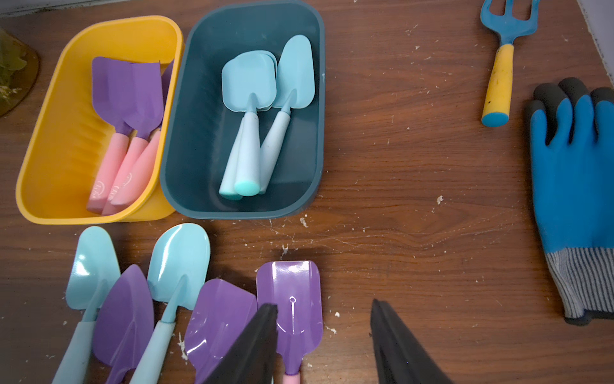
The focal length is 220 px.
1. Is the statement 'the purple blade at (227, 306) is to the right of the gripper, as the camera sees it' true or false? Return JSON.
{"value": "false"}
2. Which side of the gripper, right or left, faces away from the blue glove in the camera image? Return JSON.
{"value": "left"}
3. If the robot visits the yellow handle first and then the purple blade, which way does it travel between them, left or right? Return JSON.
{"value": "left"}
